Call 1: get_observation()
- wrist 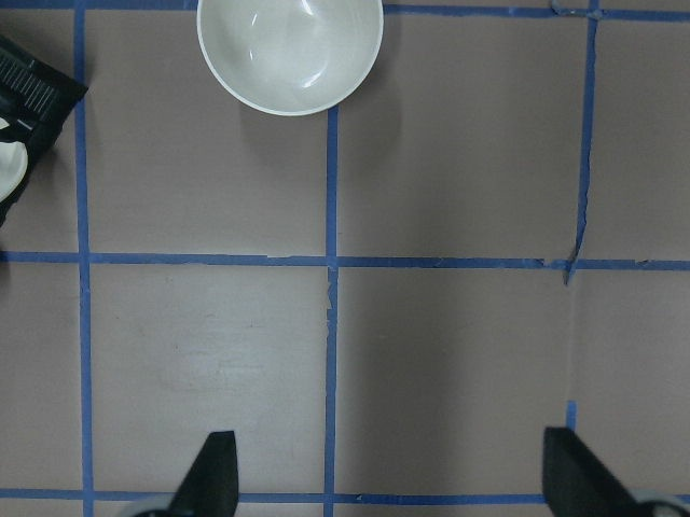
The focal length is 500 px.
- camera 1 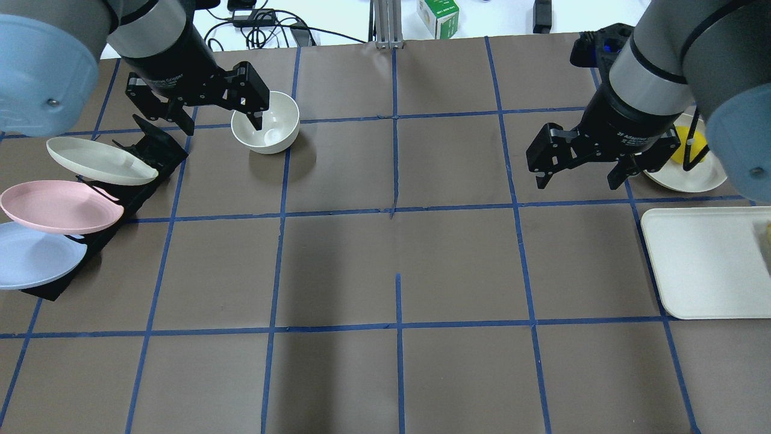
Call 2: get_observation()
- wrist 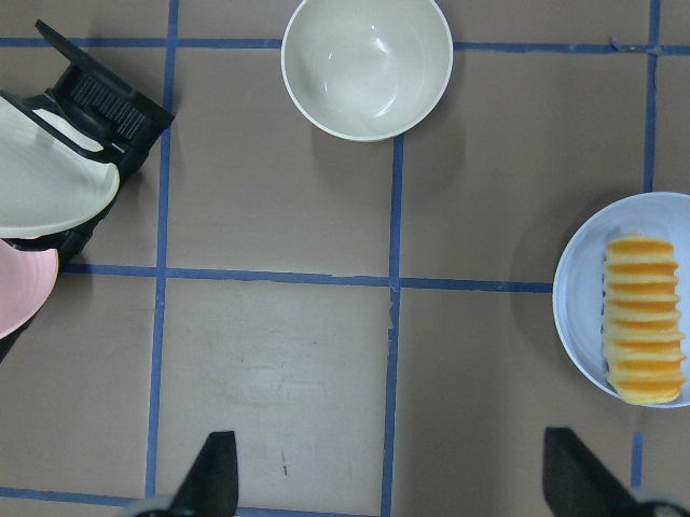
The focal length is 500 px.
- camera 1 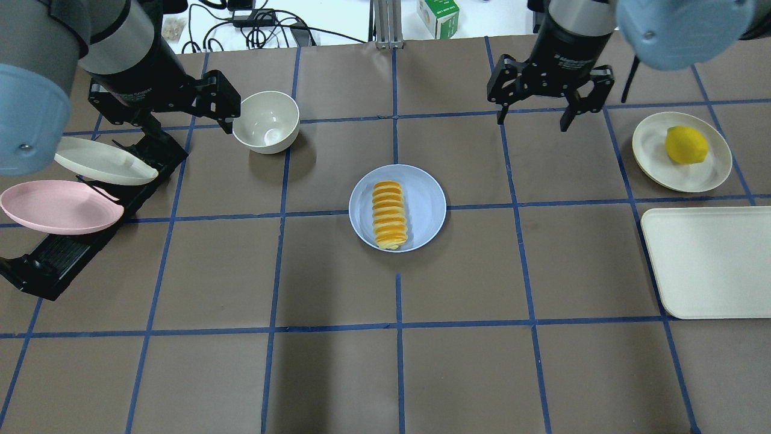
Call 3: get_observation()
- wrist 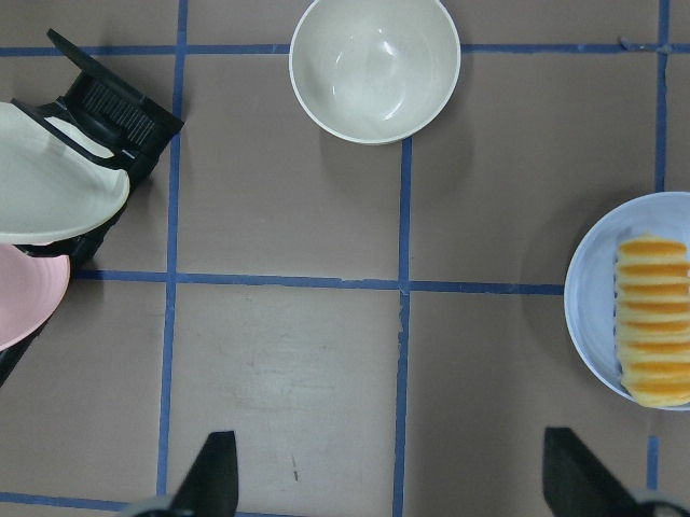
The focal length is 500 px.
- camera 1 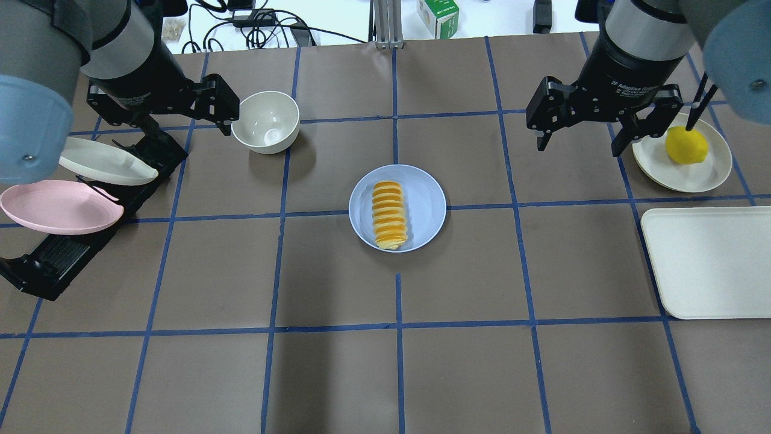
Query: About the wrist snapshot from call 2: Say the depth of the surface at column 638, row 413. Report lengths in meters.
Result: 0.486 m
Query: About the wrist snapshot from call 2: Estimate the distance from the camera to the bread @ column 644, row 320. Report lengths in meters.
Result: 0.438 m
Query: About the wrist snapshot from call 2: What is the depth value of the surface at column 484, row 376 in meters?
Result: 0.495 m
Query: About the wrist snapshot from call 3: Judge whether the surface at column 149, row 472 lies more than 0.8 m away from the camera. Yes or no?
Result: no
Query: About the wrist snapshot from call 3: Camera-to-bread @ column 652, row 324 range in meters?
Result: 0.433 m
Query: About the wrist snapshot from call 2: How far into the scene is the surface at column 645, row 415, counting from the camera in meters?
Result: 0.486 m
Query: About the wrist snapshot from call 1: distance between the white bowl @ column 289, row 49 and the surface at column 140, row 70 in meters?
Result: 0.143 m
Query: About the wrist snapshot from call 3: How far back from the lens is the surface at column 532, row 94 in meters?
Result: 0.496 m
